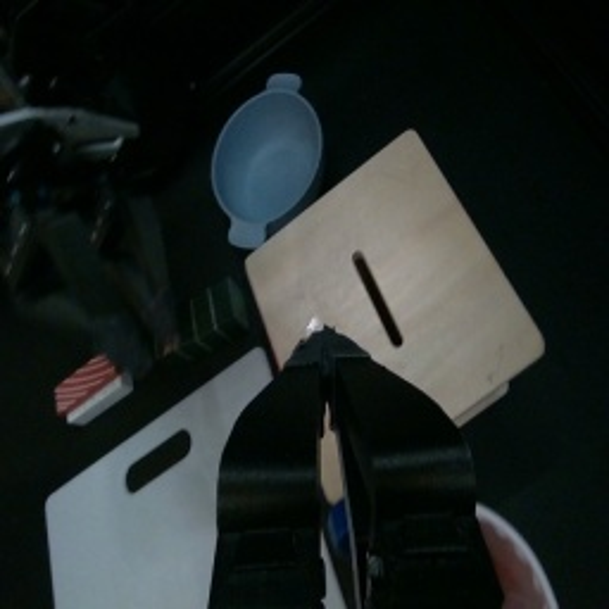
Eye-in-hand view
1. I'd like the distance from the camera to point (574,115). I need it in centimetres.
The camera is 36.9 cm from point (574,115).
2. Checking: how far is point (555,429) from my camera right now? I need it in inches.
About 12.0 in.
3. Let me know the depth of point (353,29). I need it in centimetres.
Maybe 47.4 cm.
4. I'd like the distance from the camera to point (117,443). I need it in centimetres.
The depth is 41.5 cm.
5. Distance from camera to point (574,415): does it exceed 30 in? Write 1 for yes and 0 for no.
0
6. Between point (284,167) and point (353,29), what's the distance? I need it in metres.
Approximately 0.175 m.
